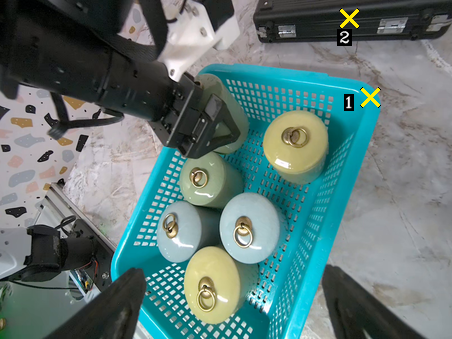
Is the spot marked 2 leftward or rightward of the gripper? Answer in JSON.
{"answer": "right"}
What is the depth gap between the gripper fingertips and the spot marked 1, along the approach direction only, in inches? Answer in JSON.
{"answer_in": 6}
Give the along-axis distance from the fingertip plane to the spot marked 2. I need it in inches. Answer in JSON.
{"answer_in": 12}
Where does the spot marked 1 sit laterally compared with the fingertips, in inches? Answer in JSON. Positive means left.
{"left_in": -6}
